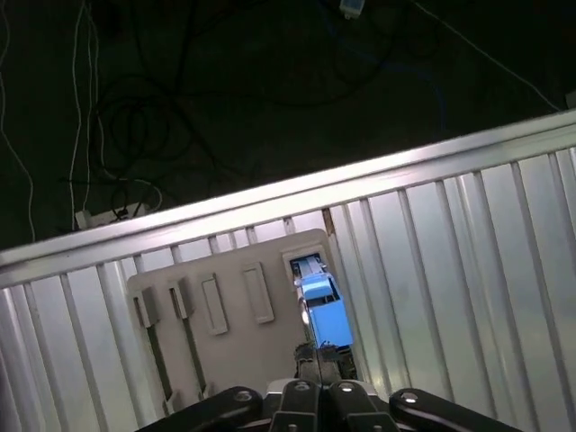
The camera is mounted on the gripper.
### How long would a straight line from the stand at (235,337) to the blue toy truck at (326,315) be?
0.180 m

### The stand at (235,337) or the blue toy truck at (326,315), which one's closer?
the blue toy truck

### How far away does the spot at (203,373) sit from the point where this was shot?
0.358 m

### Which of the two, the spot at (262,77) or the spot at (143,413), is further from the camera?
the spot at (262,77)

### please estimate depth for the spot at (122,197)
1.198 m

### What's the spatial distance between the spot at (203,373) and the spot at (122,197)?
0.992 m

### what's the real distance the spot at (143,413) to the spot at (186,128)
0.984 m

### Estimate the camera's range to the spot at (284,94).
1.183 m

